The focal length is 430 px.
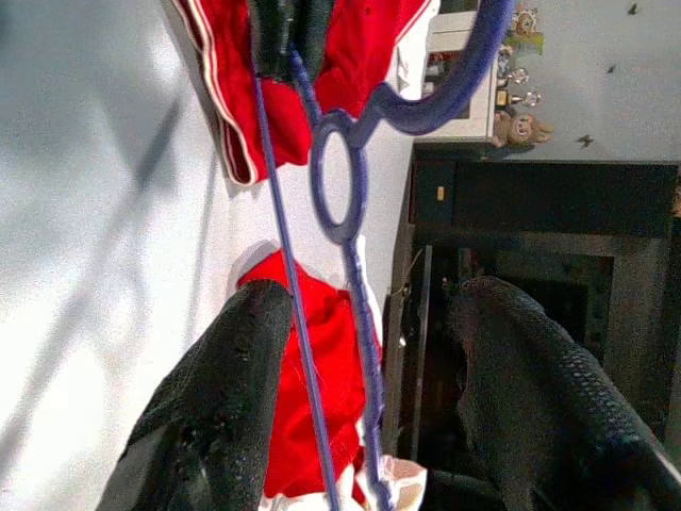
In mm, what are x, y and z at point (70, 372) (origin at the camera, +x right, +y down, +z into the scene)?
(-114, 51, 184)

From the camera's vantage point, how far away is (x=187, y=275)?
0.25m

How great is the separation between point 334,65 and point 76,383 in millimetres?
246

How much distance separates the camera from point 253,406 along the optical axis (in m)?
0.07

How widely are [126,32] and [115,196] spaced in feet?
0.25

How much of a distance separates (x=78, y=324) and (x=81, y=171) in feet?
0.21

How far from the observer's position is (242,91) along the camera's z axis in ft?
0.86

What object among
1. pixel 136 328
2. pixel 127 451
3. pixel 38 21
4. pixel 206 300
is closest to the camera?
pixel 127 451

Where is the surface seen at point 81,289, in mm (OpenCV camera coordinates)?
(-110, 16, 185)

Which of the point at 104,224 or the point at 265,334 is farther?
the point at 104,224

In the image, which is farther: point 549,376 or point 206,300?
point 206,300

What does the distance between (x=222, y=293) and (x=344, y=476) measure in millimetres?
170

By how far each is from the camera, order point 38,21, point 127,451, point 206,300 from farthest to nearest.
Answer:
point 206,300 > point 38,21 > point 127,451

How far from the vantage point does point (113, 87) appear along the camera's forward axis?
19.4cm

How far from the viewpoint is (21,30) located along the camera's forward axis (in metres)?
0.16

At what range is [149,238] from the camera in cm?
22.1

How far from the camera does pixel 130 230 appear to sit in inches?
8.21

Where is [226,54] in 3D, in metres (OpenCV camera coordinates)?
(-0.064, -0.112, 0.246)

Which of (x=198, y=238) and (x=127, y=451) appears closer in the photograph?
(x=127, y=451)

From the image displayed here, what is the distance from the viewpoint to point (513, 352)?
0.253 feet

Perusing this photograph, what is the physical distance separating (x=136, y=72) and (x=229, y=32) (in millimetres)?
64

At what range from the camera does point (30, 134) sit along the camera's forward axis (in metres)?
0.16

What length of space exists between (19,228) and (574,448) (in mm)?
184
